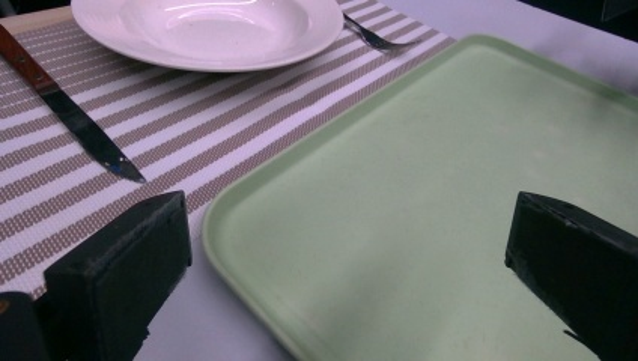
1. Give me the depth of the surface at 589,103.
That's 30.8 centimetres.
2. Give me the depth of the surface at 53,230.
That's 15.9 centimetres.
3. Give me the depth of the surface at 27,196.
That's 16.9 centimetres.
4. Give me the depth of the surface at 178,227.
That's 8.0 centimetres.
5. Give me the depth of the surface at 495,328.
That's 15.2 centimetres.
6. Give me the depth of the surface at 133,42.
That's 22.0 centimetres.
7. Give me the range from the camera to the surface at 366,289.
Its depth is about 15.7 centimetres.
